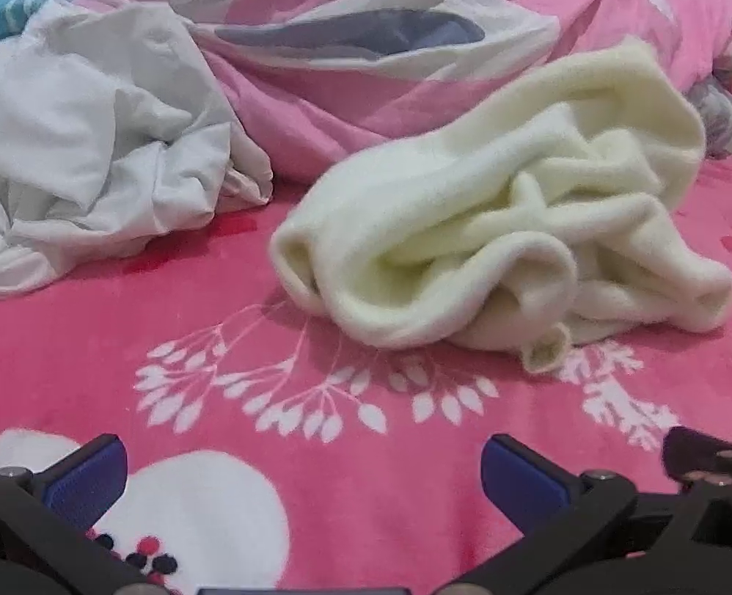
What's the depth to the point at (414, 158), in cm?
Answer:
Somewhere near 44.6 cm.
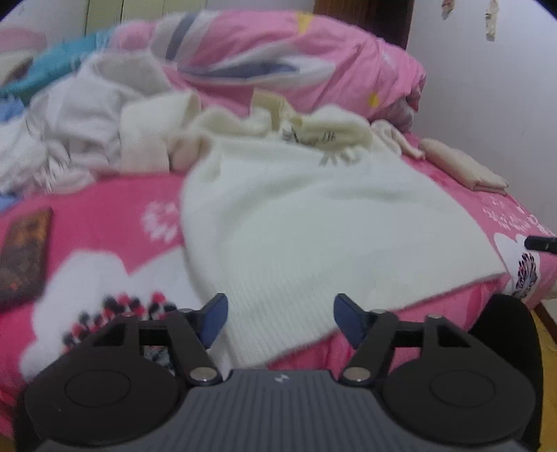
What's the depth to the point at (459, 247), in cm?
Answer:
Somewhere near 27.9 cm.
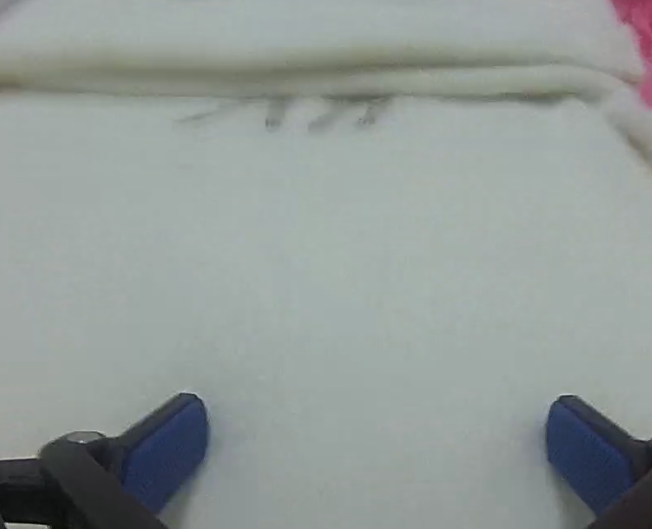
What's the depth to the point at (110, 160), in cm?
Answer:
Somewhere near 25.0 cm.
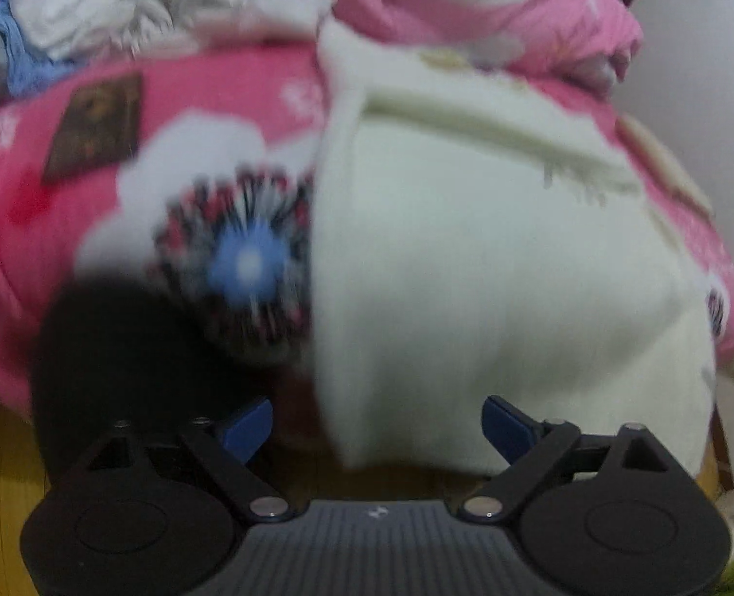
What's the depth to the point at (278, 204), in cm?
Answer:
Somewhere near 19.3 cm.
